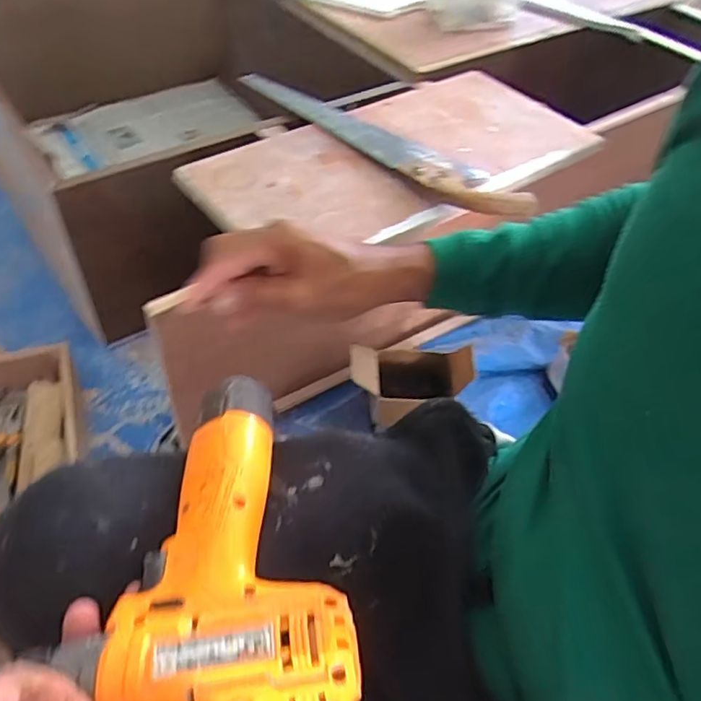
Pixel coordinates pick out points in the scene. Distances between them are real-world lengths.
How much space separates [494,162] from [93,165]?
0.966 meters

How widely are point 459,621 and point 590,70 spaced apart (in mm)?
1085

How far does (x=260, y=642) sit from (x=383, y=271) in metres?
0.263

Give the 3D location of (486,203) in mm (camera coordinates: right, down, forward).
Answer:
(173, -189, 734)

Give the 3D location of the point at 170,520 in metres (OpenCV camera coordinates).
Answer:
(-0.106, 0.100, 0.326)

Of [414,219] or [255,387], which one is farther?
[414,219]

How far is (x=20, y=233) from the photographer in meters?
1.141

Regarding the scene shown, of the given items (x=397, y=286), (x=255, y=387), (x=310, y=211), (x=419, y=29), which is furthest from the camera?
(x=419, y=29)

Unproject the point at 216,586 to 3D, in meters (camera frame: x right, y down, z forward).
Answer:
(-0.068, 0.118, 0.281)

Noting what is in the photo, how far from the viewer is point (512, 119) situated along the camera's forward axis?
929 mm

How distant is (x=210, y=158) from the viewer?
787 millimetres

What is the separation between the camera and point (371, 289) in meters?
0.424

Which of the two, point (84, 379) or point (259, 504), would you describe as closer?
point (259, 504)

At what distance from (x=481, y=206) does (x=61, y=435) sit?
654 mm

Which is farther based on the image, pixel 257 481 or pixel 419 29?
pixel 419 29

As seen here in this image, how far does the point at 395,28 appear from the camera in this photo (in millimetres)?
1113

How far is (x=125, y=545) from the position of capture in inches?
12.21

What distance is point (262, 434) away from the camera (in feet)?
1.144

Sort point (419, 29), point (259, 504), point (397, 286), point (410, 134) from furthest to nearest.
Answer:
point (419, 29) > point (410, 134) > point (397, 286) > point (259, 504)

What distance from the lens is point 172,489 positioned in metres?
0.342

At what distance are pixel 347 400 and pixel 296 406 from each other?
95 mm

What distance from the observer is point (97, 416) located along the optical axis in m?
0.895

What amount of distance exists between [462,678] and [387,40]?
1.079 metres
